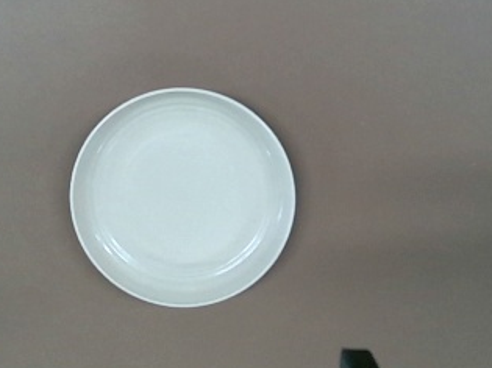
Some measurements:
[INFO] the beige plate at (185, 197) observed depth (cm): 55.1
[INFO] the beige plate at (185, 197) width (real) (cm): 20.0
